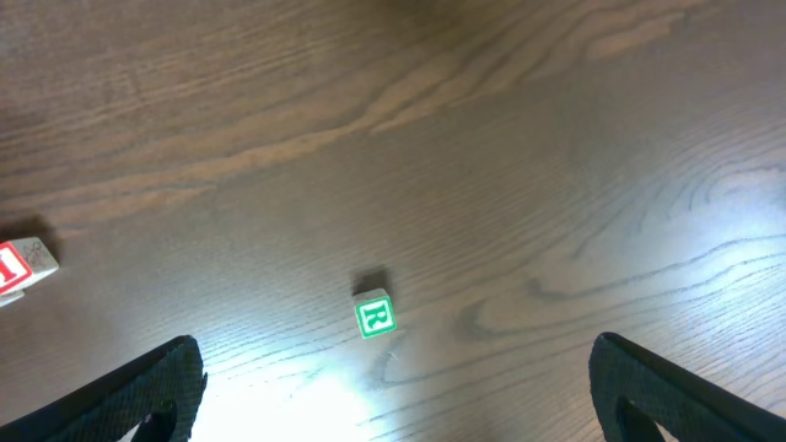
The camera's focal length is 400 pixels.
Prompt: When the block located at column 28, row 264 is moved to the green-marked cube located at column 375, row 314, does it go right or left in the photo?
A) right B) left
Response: A

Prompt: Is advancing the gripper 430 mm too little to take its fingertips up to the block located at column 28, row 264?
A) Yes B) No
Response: B

